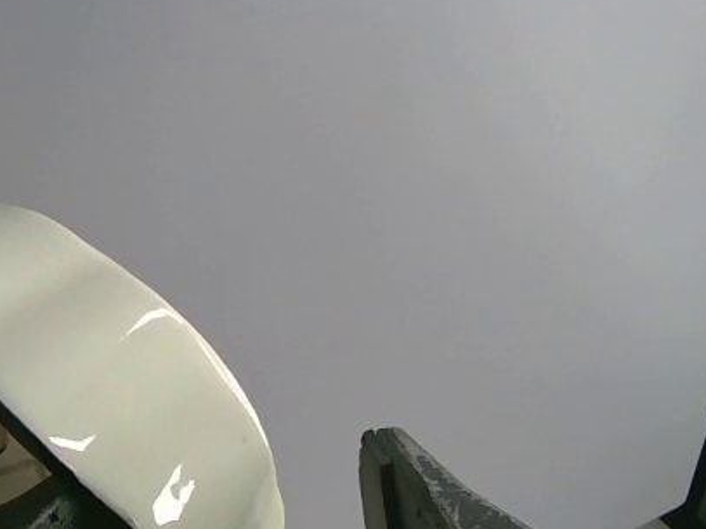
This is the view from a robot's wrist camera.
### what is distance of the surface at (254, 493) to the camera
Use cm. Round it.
13 cm

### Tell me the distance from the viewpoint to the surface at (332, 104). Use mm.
583 mm

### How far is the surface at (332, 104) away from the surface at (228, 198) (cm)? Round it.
11 cm

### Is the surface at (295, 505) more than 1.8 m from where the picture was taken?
nope

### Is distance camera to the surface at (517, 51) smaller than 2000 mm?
yep

